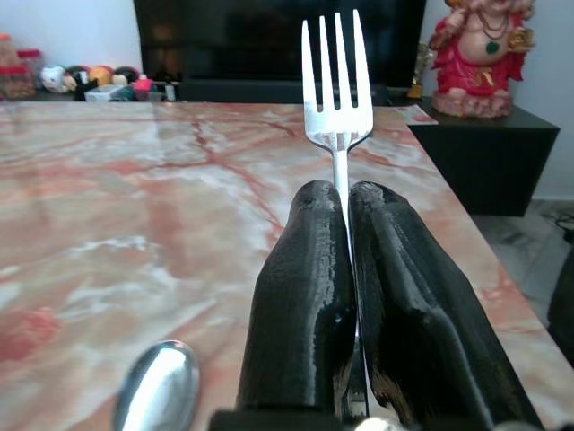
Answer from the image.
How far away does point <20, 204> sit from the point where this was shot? about 38.8 cm
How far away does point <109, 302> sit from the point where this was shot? about 25.9 cm
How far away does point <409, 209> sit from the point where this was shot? about 7.9 cm
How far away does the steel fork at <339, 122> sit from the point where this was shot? about 12.4 cm
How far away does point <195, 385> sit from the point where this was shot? about 19.3 cm
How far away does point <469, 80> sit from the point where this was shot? about 125.9 cm
